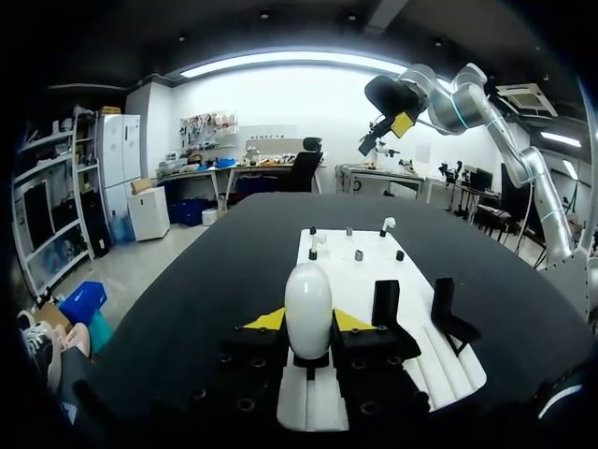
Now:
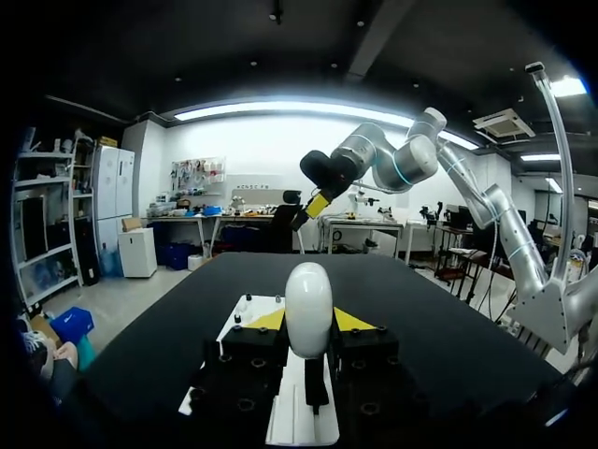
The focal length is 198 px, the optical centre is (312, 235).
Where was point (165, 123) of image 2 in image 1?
[171, 83]
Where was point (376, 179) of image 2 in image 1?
[432, 117]
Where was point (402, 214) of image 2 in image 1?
[422, 168]
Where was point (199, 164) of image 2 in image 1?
[210, 118]
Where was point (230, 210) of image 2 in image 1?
[244, 162]
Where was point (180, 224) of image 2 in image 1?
[193, 180]
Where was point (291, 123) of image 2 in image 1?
[307, 73]
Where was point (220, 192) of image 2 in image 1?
[233, 143]
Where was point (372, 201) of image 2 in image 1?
[392, 153]
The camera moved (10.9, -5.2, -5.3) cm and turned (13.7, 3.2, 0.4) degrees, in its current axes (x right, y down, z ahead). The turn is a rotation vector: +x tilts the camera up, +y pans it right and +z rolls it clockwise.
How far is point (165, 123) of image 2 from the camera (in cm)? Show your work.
Match in image 1: (171, 83)
Lens distortion: too large to triangulate
Depth ≈ 259.6 cm
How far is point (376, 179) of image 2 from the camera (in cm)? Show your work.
Match in image 1: (432, 117)
Lens distortion: too large to triangulate
Depth ≈ 49.4 cm
